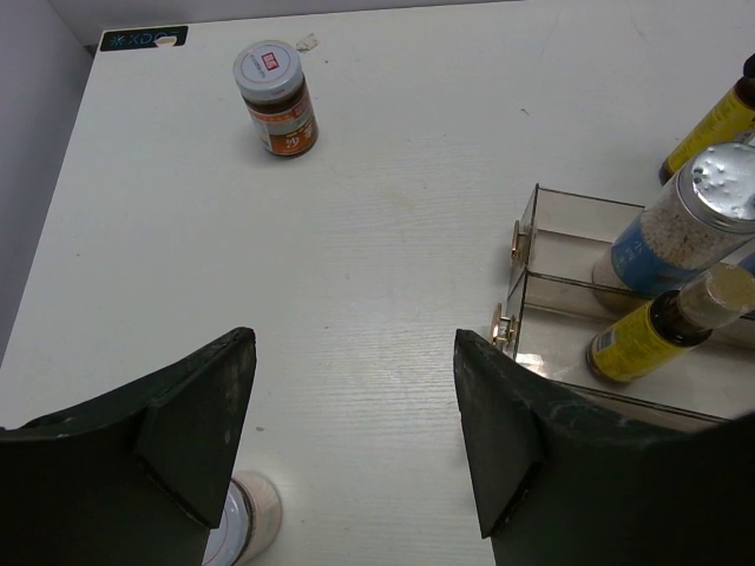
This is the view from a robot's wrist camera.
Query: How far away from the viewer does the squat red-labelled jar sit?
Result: Around 40.8 centimetres.
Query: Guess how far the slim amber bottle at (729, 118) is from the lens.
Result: It's about 35.8 centimetres away.
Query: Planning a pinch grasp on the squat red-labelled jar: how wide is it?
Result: I'd say 5.7 centimetres.
